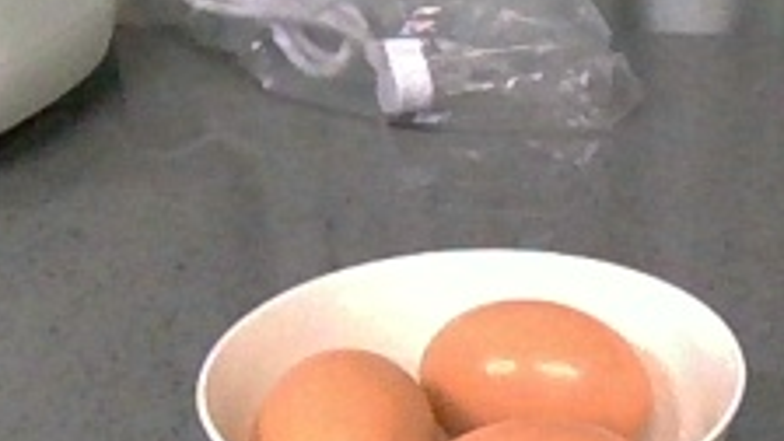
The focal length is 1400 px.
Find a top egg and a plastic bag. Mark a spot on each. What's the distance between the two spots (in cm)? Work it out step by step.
Top egg: at (509, 362), depth ≈ 32.4 cm
Plastic bag: at (344, 22), depth ≈ 60.8 cm
Offset across the image ≈ 18.3 cm
Depth offset = 60.8 - 32.4 = 28.4 cm
Total distance = √(offset across the image² + depth offset²) = √(18.3² + 28.4²) = 33.8 cm
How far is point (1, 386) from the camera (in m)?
0.390
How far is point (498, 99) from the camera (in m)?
0.578
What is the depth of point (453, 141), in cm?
56.4
